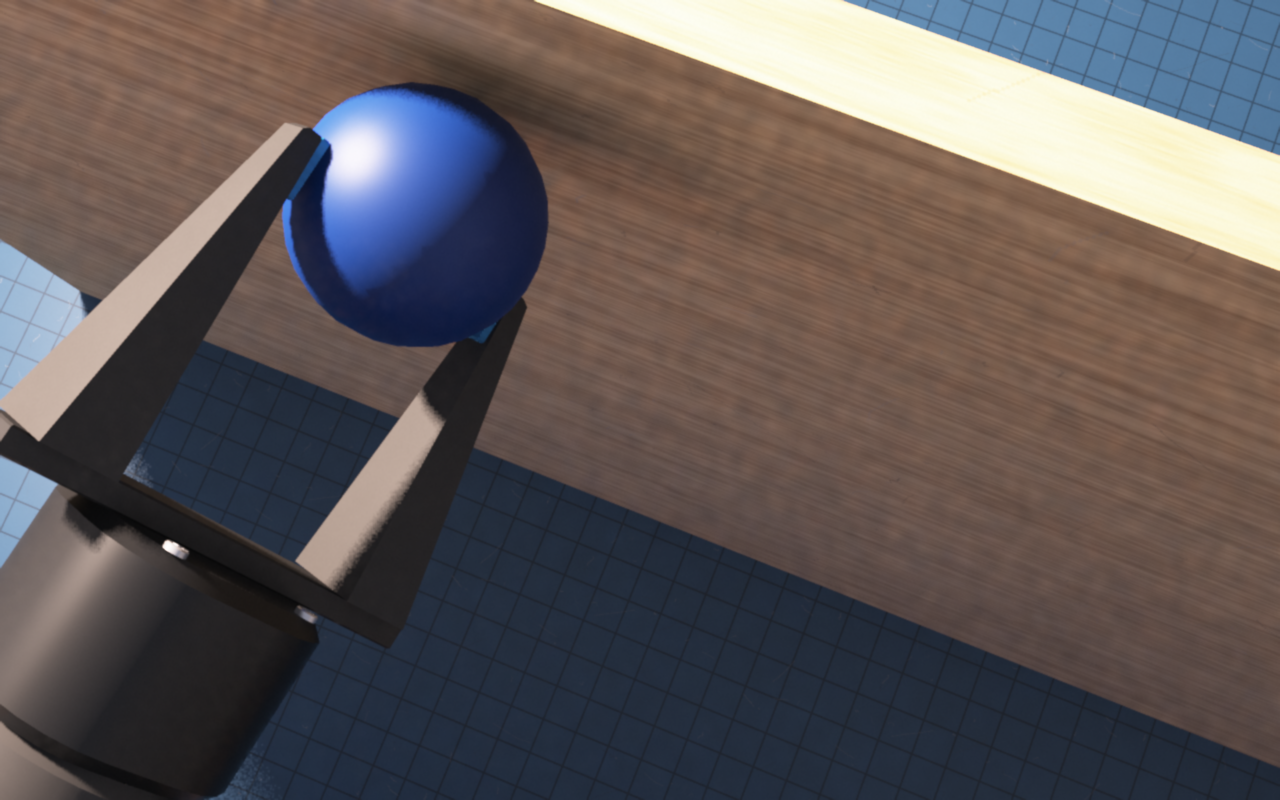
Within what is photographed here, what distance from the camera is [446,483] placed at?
334 mm

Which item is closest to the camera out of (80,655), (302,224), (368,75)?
(80,655)

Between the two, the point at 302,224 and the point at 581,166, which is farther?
the point at 581,166

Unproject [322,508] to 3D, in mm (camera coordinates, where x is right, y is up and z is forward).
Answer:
(-236, -81, 1096)

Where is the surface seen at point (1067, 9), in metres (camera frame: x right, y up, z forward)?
(0.334, 0.305, 1.153)

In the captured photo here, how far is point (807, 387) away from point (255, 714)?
0.238 m

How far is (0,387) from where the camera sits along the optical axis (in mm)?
1122

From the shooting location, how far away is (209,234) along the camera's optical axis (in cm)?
28.5

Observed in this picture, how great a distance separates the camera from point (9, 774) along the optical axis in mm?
275

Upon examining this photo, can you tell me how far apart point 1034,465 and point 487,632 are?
671 millimetres

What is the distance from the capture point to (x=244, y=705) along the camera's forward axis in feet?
0.965

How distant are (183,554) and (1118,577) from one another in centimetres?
41.7

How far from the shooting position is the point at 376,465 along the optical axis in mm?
338

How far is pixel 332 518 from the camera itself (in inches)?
13.32

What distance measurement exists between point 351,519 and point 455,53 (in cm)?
10.6

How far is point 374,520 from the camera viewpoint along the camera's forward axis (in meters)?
0.329

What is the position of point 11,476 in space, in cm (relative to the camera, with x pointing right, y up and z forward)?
(-47.2, -5.7, 110.8)

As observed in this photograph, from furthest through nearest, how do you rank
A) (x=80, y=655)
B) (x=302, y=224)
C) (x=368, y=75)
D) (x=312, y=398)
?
(x=312, y=398)
(x=368, y=75)
(x=302, y=224)
(x=80, y=655)

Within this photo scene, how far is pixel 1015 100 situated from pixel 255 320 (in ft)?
2.254

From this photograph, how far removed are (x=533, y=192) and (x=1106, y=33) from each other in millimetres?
954

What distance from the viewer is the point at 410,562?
0.331m

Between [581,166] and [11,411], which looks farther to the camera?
[581,166]
